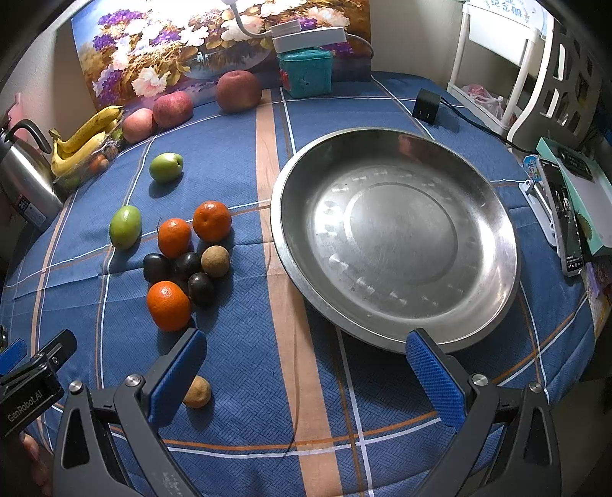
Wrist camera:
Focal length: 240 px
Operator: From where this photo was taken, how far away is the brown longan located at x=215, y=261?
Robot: Roughly 17.2 cm from the viewpoint.
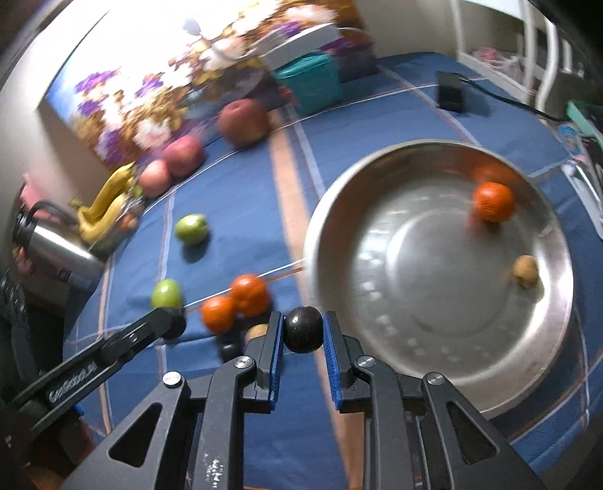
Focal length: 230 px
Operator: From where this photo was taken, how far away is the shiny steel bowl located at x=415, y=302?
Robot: Roughly 15.8 cm from the viewpoint.
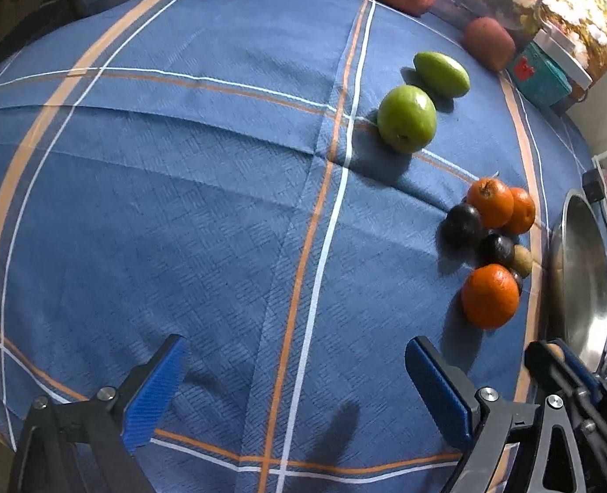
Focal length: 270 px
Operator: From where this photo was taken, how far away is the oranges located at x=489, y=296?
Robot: Roughly 12.4 cm from the viewpoint.
